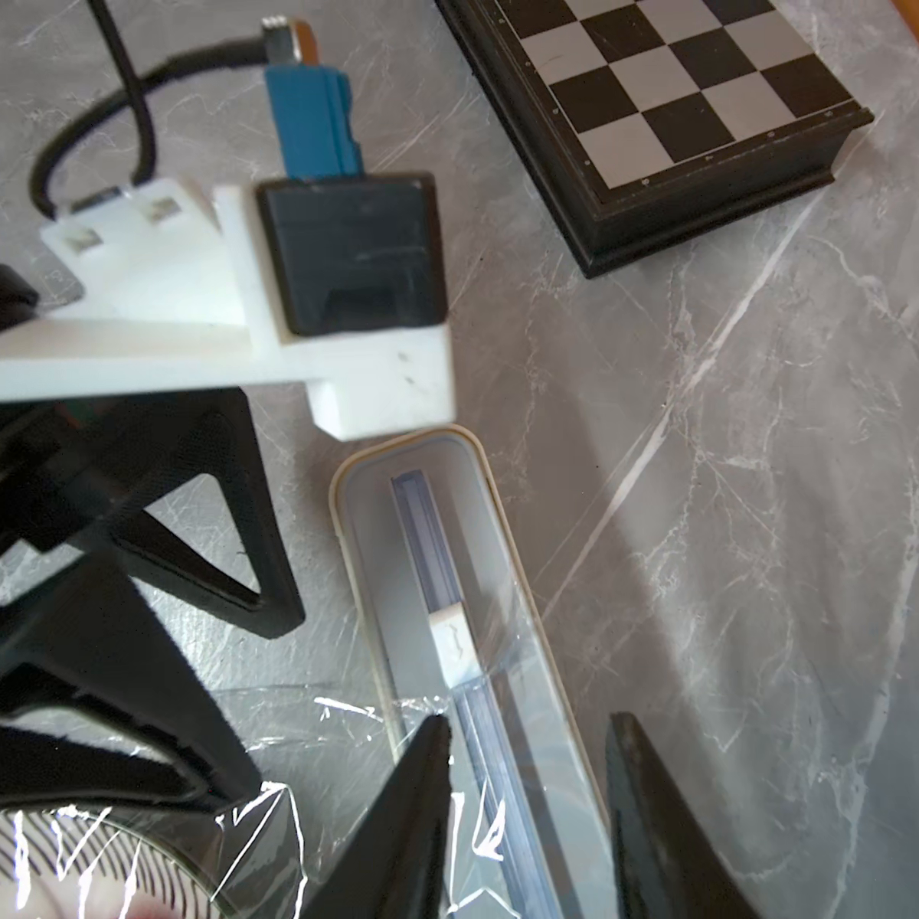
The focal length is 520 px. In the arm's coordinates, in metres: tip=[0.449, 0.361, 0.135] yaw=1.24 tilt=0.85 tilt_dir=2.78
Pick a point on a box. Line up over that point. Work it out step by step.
Box: pixel (470, 541)
Going straight down, the gripper lands at: (521, 706)
Gap right in the picture ≈ -0.018 m
Gap up in the picture ≈ 0.048 m
Picture right, in the arm's axes = (cos(yaw), sin(yaw)) = (cos(1.24), sin(1.24)) = (0.325, 0.946)
Picture up, in the arm's axes = (-sin(yaw), cos(yaw)) = (-0.946, 0.325)
Move = gap right · picture right + gap up · picture up = -0.018 · (0.325, 0.946) + 0.048 · (-0.946, 0.325) = (-0.051, -0.001) m
Goal = tip + move = (0.449, 0.361) + (-0.051, -0.001) = (0.398, 0.360) m
Distance to move = √((-0.051)² + (-0.001)²) = 0.051 m
Lined up before moving (within 0.02 m)? 0.051 ≥ 0.02, so no
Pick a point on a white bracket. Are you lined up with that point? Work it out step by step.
White bracket: pixel (254, 334)
Going straight down, the gripper lands at: (521, 706)
Gap right in the picture ≈ -0.048 m
Gap up in the picture ≈ 0.061 m
Picture right, in the arm's axes = (cos(yaw), sin(yaw)) = (cos(1.24), sin(1.24)) = (0.325, 0.946)
Picture up, in the arm's axes = (-sin(yaw), cos(yaw)) = (-0.946, 0.325)
Move = gap right · picture right + gap up · picture up = -0.048 · (0.325, 0.946) + 0.061 · (-0.946, 0.325) = (-0.073, -0.026) m
Goal = tip + move = (0.449, 0.361) + (-0.073, -0.026) = (0.376, 0.335) m
Distance to move = √((-0.073)² + (-0.026)²) = 0.077 m
Lined up (within 0.02 m)? 0.077 ≥ 0.02, so no
